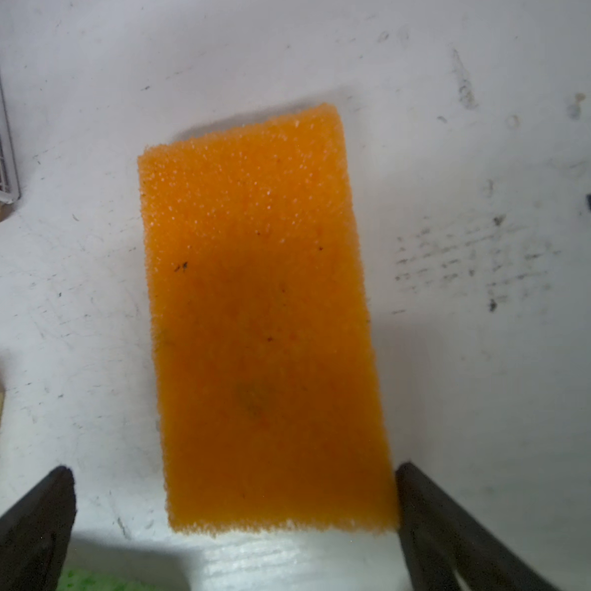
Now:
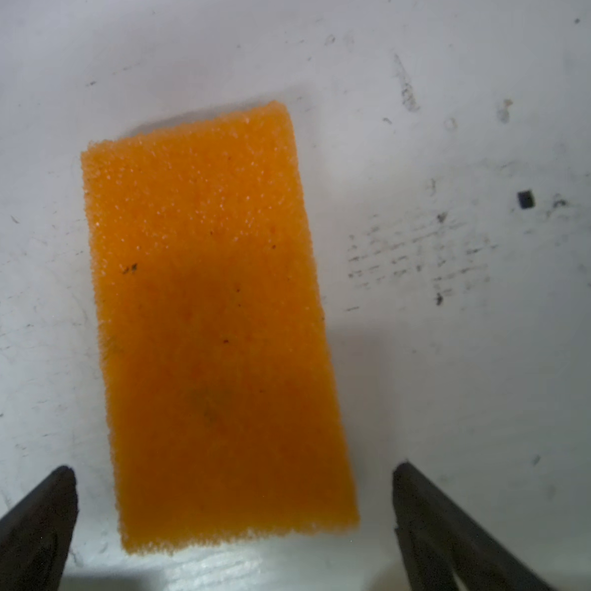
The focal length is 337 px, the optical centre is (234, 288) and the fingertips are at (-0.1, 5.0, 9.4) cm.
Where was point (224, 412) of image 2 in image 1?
[267, 406]
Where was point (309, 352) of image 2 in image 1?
[353, 353]
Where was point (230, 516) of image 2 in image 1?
[270, 506]
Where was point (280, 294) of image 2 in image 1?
[325, 295]
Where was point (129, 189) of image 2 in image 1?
[181, 191]
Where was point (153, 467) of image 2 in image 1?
[199, 452]
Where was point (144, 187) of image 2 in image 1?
[196, 189]
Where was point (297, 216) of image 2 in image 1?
[345, 218]
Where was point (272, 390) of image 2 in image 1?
[314, 389]
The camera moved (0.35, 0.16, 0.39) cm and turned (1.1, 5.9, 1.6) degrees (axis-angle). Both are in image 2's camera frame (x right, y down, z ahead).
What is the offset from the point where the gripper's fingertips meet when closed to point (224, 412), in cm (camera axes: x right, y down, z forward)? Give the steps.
Same point in image 1: (267, 406)
Lens distortion: small
With the camera's turn undone = (267, 406) rotated by (-1.1, -5.9, -1.6) degrees = (236, 412)
Parallax in x = 236 - 224 = 12 px
Pixels from centre = 236 - 234 = 2 px
Depth = (focal length * move right - pixels from centre * move ahead) / parallax = (337 * 0.35 - 2 * 0.39) / 12 = (117.95 - 0.78) / 12 = 117.17 / 12 = 9.8 cm
Right of the camera ≈ -0.3 cm
Down from the camera ≈ 3.4 cm
Offset = (right, down, depth) - fingertips = (-0.3, 3.4, 9.8) - (-0.1, 5.0, 9.4) = (-0.2, -1.6, 0.4) cm
Would the fingertips close on that exact spot? maybe
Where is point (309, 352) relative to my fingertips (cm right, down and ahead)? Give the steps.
Same point in image 1: (353, 353)
Lens distortion: small
With the camera's turn undone = (353, 353) rotated by (-1.1, -5.9, -1.6) degrees = (317, 355)
Parallax in x = 317 - 309 = 8 px, too small to triangulate
Depth ≈ 9.4 cm
Right of the camera = (x - centre x) * depth / focal length = (309 - 234) * 9.4 / 337 = 2.1 cm
Down from the camera = (y - centre y) * depth / focal length = (352 - 288) * 9.4 / 337 = 1.8 cm
Offset = (right, down, depth) - fingertips = (2.1, 1.8, 9.4) - (-0.1, 5.0, 9.4) = (2.2, -3.2, 0.0) cm
Would the fingertips close on that exact spot? no
